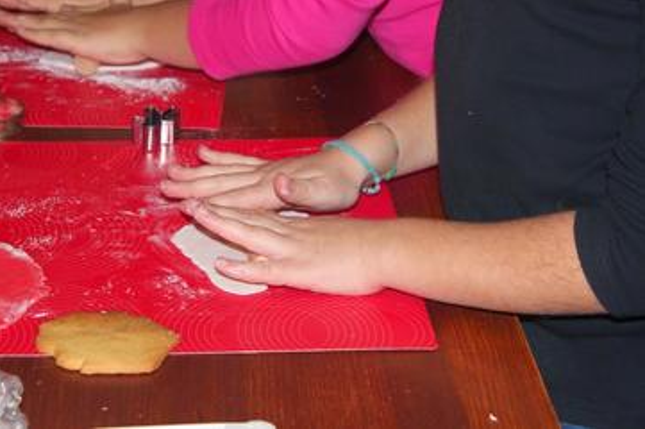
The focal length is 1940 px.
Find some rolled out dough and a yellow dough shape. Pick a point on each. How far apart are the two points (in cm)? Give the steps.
Rolled out dough: at (208, 256), depth ≈ 138.7 cm
Yellow dough shape: at (106, 342), depth ≈ 127.0 cm
Offset across the image ≈ 8.2 cm
Depth offset = 138.7 − 127.0 = 11.7 cm
Straight-line distance = √(offset across the image² + depth offset²) = √(8.2² + 11.7²) = 14.3 cm
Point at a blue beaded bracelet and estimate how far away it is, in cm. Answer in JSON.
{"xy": [365, 163], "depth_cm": 147.7}
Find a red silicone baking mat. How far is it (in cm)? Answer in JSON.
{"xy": [102, 258], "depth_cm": 137.5}
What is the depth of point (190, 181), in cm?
145.5
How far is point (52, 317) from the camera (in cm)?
130.4
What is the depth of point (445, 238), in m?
1.35
